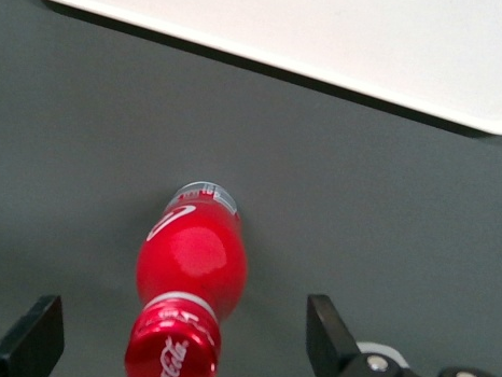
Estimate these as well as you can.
(1) does the tool need to go right to center on the tray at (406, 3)
Yes or no?
Solution: Yes.
(2) To line the tool tip up with the tray, do you move up or down in the image?
Solution: Up.
(3) How far ahead of your fingertips is the tray, counting only the way the gripper faces?
Solution: Approximately 0.150 m.
(4) What side-to-side motion aligns the claw with the bottle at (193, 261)?
Solution: Right: 0.004 m.
(5) In the eye-in-hand camera, how far vertically is the bottle from the gripper's approach line?
Solution: Up: 0.011 m.
